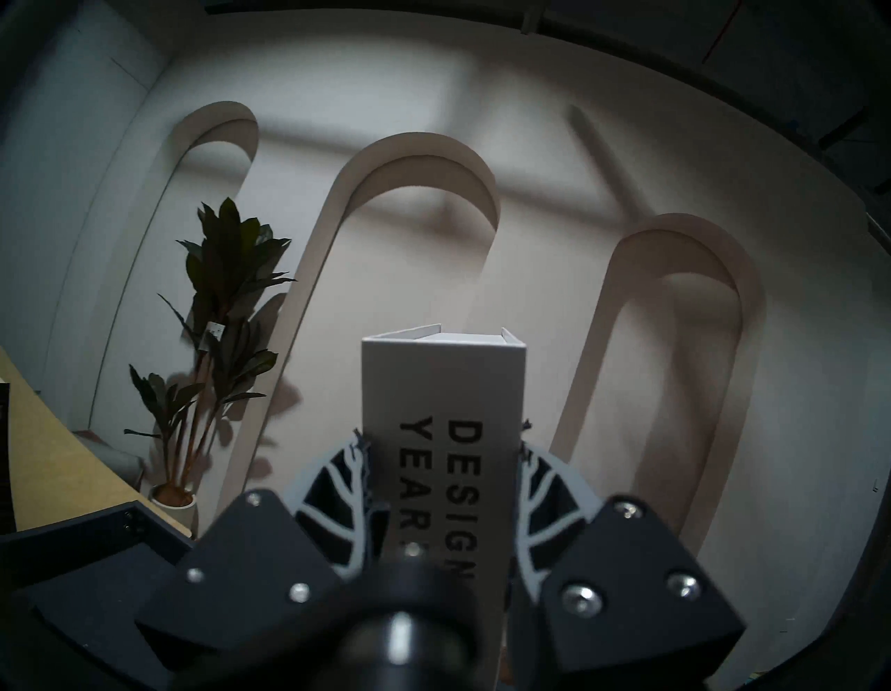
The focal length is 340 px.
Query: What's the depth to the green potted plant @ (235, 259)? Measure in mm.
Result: about 1272 mm
